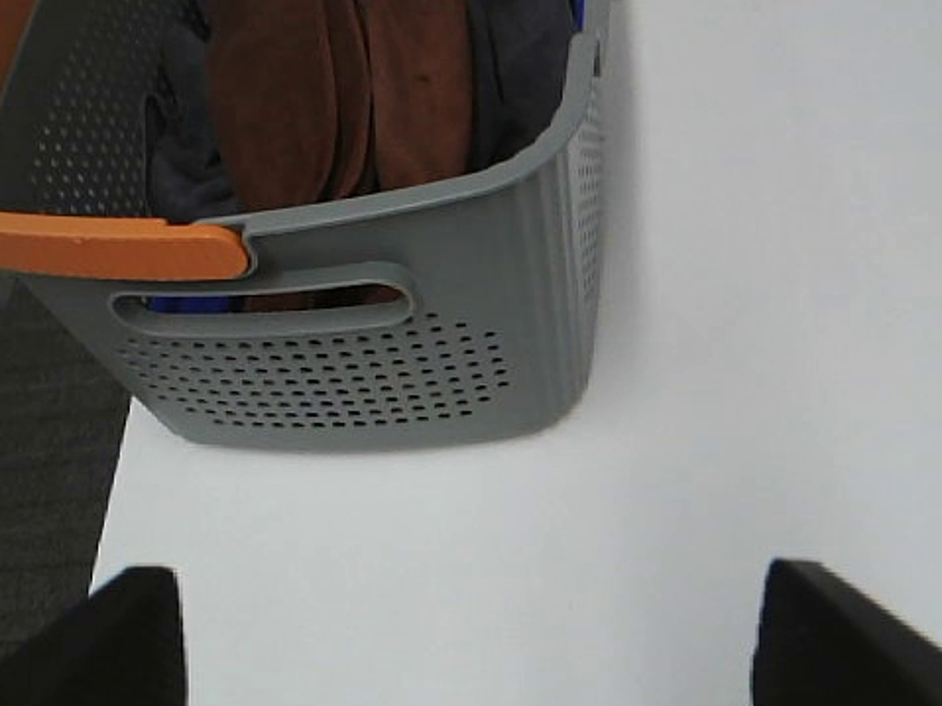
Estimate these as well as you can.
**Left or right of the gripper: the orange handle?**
left

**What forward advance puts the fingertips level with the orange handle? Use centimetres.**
23.8

